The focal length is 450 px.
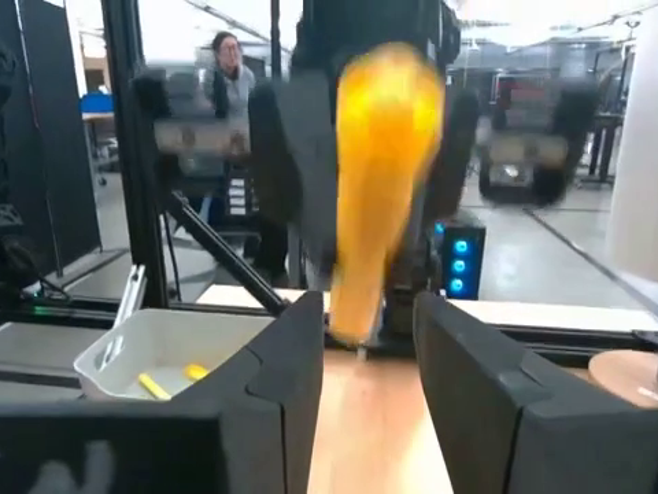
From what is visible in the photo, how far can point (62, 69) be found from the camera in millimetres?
3185

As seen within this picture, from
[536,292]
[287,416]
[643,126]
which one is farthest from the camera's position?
[536,292]

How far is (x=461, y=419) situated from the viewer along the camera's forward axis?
79mm

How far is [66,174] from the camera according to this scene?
3261mm

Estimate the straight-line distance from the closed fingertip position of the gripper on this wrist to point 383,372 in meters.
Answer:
0.534

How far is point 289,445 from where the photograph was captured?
0.228 feet

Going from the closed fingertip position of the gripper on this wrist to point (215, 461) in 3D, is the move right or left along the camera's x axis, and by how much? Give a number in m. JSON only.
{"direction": "left", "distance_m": 0.018}

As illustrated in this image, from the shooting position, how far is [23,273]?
67.4cm

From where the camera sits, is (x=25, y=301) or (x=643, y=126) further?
(x=25, y=301)

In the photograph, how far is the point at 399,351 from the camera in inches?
24.92

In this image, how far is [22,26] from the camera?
2812 millimetres

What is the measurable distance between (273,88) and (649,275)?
1.383 feet

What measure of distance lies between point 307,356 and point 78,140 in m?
3.933

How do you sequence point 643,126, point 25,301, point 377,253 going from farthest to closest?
point 25,301, point 643,126, point 377,253

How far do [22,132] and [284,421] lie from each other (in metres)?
3.495

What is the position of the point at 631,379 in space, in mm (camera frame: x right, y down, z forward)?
(346, 152, 513)

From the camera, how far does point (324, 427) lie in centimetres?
50.9

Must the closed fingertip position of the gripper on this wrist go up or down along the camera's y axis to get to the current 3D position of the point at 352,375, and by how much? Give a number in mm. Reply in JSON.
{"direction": "down", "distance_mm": 157}

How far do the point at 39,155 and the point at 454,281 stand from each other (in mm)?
2890

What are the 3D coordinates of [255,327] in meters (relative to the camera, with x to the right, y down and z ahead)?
(-0.097, 0.106, 0.590)

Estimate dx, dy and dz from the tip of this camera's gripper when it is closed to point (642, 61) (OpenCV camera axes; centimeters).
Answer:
(27.4, -18.5, 29.3)

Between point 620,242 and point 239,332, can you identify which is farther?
point 239,332

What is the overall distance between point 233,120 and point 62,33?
3.825 metres

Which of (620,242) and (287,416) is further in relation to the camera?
(620,242)

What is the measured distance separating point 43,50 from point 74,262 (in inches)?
60.01

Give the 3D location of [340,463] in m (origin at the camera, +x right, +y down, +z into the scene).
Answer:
(0.012, 0.220, 0.456)

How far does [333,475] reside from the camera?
0.439 meters
